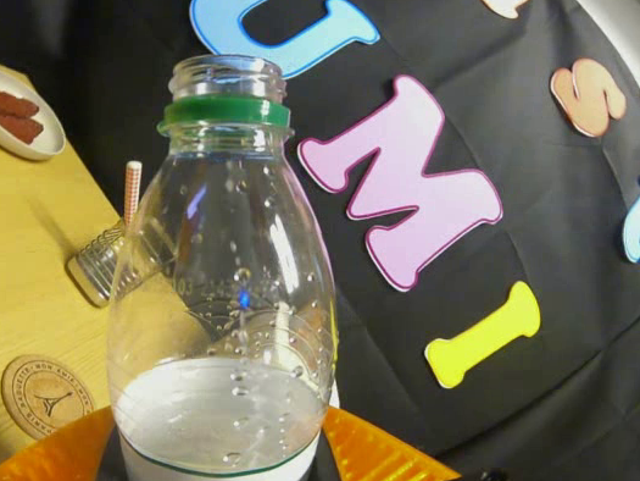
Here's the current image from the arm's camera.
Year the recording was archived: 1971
[request] Tell me the distance from the viewpoint to the coaster located at (48,396). Roughly is fine.
[reply] 0.23 metres.
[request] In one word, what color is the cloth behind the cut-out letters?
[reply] Black
[request] Camera-to-small dish located at (14,112) range? Roughly is fine.
[reply] 0.48 metres.
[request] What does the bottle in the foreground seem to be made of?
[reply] Clear plastic
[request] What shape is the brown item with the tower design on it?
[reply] Round, like a disc
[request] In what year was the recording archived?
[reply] The recording was archived in 1971.
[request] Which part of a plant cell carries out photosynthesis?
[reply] The chloroplast
[request] Where along the depth axis is the surface at (465,359), counting from the camera? Roughly is fine.
[reply] 0.75 metres.
